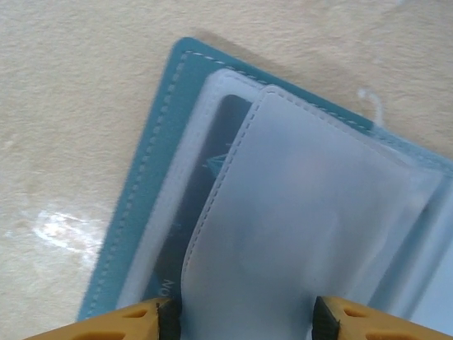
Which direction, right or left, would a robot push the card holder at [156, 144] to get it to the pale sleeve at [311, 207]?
right
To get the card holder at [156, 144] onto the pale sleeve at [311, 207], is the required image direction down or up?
down
